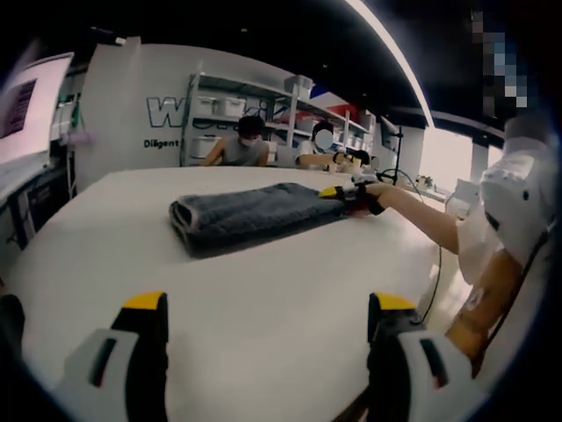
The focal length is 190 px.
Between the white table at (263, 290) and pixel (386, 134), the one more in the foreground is the white table at (263, 290).
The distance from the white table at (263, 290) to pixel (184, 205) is 0.186 m.
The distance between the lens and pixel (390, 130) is 1.880 m.
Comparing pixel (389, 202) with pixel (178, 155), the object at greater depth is pixel (178, 155).
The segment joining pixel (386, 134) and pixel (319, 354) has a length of 2.437 m.
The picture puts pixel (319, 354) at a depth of 0.113 m.
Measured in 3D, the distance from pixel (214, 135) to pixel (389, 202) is 2.488 m.
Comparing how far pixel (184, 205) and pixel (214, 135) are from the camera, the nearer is pixel (184, 205).
